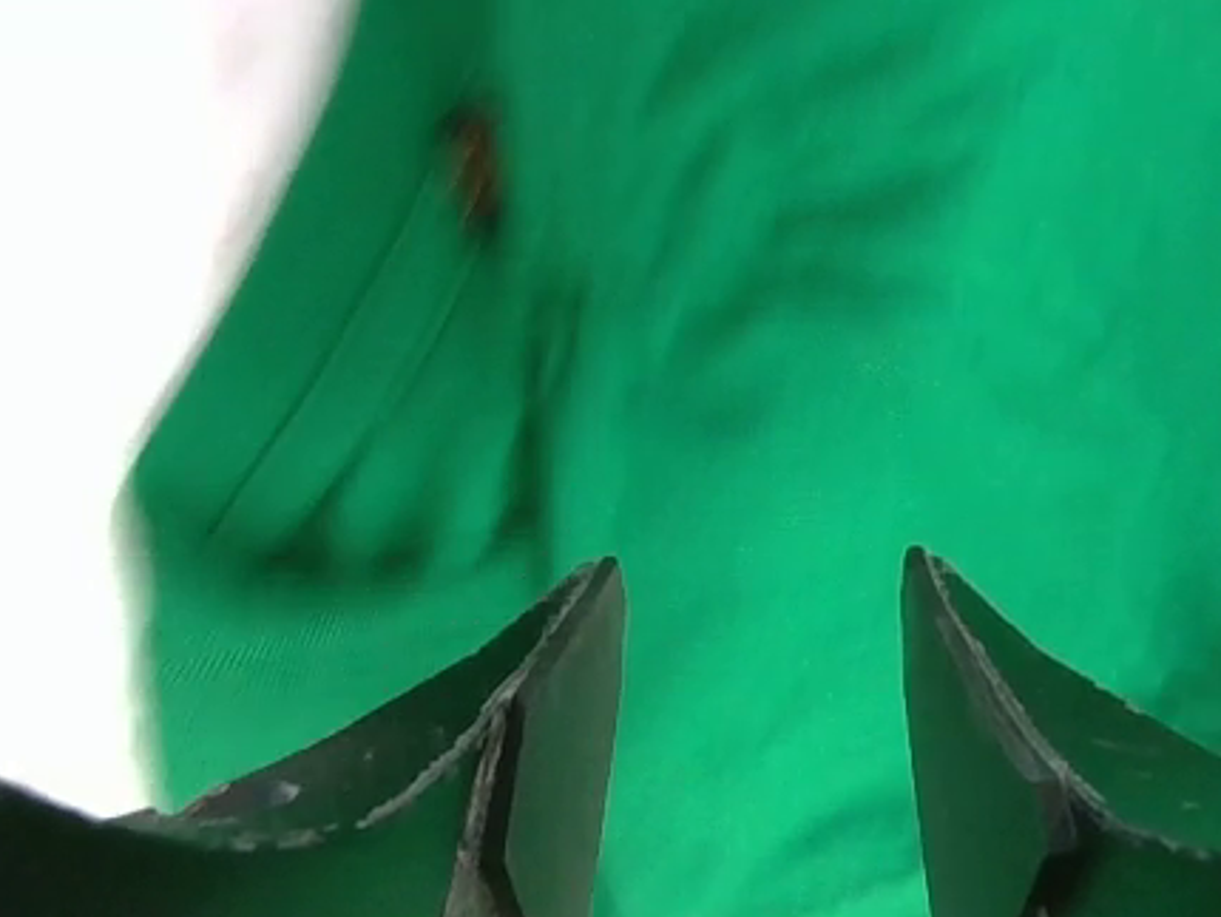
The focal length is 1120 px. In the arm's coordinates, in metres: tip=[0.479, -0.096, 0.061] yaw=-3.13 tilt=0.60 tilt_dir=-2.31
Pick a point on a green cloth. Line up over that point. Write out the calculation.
Green cloth: at (975, 208)
Going straight down, the gripper lands at: (645, 456)
Gap right in the picture ≈ 0.060 m
Gap up in the picture ≈ 0.035 m
Picture right, in the arm's axes = (cos(yaw), sin(yaw)) = (cos(-3.13), sin(-3.13)) = (-1.000, -0.012)
Picture up, in the arm's axes = (-sin(yaw), cos(yaw)) = (0.012, -1.000)
Move = gap right × picture right + gap up × picture up = 0.060 × (-1.000, -0.012) + 0.035 × (0.012, -1.000) = (-0.060, -0.036) m
Goal = tip + move = (0.479, -0.096) + (-0.060, -0.036) = (0.419, -0.132) m
Length of the move = √((-0.060)² + (-0.036)²) = 0.070 m
Lined up before the move (within 0.02 m)? 0.070 ≥ 0.02, so no
